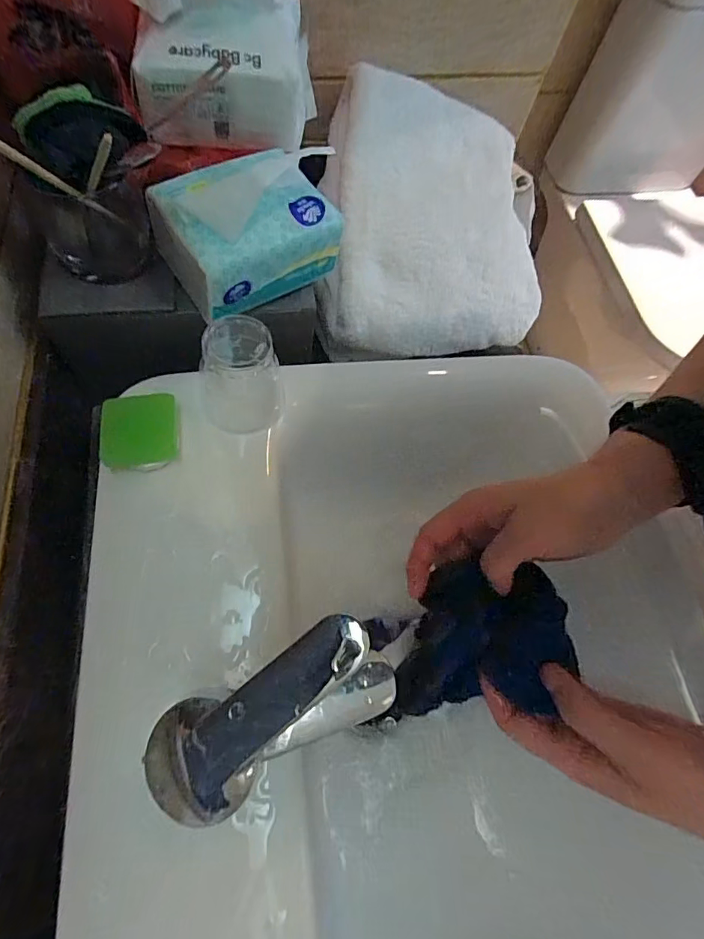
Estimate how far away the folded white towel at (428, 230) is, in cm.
50.0
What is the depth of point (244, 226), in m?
0.32
